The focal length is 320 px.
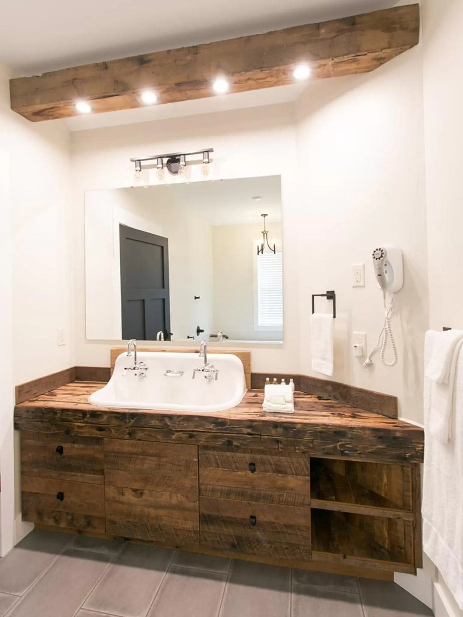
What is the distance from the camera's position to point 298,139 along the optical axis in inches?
75.3

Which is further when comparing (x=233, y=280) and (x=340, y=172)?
(x=233, y=280)

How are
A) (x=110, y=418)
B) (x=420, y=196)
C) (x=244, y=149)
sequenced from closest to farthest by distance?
(x=420, y=196), (x=110, y=418), (x=244, y=149)

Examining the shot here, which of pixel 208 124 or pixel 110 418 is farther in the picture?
pixel 208 124

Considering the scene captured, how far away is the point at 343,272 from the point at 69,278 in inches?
71.1

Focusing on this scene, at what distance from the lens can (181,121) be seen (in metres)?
2.08

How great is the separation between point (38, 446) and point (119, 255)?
1243 mm

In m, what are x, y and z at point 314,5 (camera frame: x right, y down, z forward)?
(0.37, -1.35, 1.43)

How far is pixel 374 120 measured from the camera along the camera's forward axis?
1.56 m

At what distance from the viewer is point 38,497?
5.85 ft

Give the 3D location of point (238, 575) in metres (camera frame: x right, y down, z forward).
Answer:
(0.04, 1.30, 1.58)

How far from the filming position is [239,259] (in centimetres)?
204

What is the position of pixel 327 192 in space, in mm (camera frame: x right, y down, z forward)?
(527, -637, 1779)

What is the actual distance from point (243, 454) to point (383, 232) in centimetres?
126

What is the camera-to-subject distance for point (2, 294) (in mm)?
1719

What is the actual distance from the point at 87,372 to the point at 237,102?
2010 mm

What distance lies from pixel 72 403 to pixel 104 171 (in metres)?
1.53

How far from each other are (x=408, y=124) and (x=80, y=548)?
8.84ft

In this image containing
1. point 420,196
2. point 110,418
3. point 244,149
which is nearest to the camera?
point 420,196

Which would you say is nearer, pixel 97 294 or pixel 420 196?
pixel 420 196

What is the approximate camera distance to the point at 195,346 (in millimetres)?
2119

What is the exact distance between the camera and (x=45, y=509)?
1775 mm

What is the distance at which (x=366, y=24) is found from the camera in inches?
56.7
